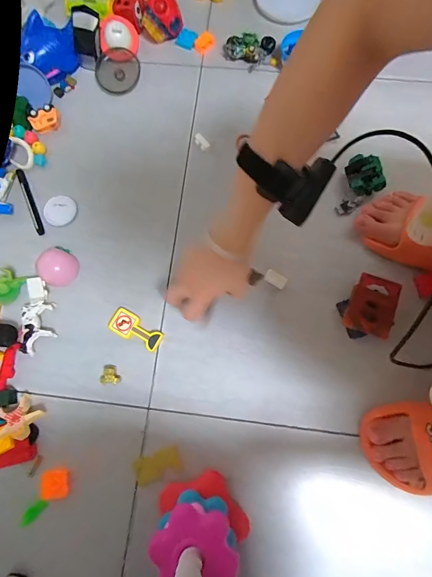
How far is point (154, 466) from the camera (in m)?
0.438
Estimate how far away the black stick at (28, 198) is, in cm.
54.0
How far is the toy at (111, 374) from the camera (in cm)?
46.8
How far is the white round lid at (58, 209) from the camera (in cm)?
53.3
